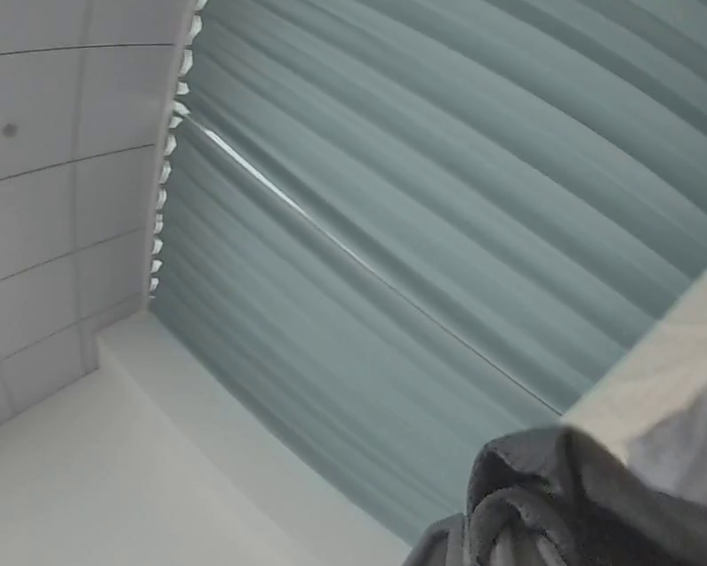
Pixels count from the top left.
How far do you reckon pixel <505, 44> is from pixel <448, 107>?
a) 0.16 m b) 0.31 m
b
Find the depth of pixel <612, 356>.
a) 1.53 m b) 0.74 m
a
Estimate the camera's range to pixel <251, 181>.
a) 1.13 m b) 2.35 m c) 0.55 m
b
Could you estimate how far pixel <254, 161> is from the camera?
a) 4.51 m b) 2.29 m
b
